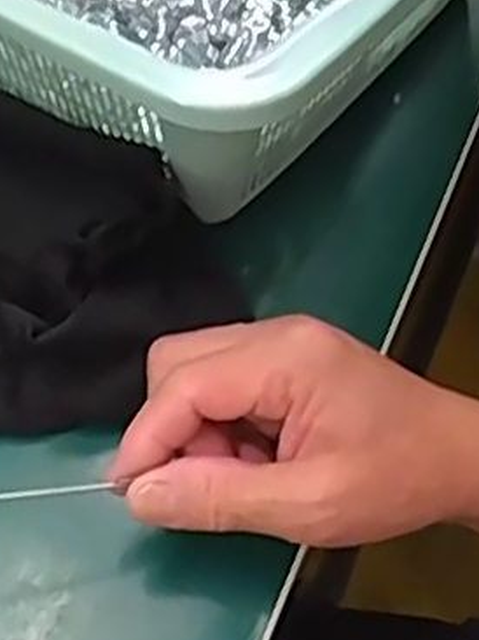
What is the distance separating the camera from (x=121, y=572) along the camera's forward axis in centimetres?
36.6

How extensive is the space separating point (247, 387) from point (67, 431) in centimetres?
9.5

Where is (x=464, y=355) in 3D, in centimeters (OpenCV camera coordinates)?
(33.5, 5.4, 149.5)

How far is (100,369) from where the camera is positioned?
389 mm

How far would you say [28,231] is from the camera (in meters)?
0.393

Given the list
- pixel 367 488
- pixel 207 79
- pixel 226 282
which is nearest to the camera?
pixel 367 488

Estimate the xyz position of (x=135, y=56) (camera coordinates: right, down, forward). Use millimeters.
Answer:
(-37, -94, 362)

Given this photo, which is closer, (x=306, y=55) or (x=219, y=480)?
(x=219, y=480)

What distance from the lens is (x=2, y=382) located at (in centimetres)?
40.1

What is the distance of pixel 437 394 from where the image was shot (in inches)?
14.10

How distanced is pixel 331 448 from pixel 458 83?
1.044 ft

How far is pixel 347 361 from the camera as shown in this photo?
1.093 ft

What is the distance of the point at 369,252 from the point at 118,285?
0.210 metres

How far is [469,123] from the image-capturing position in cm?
57.8

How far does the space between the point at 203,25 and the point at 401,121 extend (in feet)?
0.405

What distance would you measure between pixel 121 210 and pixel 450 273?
3.806 feet

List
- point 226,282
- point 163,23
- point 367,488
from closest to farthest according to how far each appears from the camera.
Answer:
point 367,488
point 226,282
point 163,23

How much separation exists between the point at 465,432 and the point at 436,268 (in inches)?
46.13

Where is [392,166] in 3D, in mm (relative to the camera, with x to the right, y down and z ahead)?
(83, -83, 551)

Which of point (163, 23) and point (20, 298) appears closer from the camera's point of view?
point (20, 298)

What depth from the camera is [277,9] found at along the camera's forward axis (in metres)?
0.540

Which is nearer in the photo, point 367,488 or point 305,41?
point 367,488

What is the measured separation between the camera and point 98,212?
38.6 centimetres
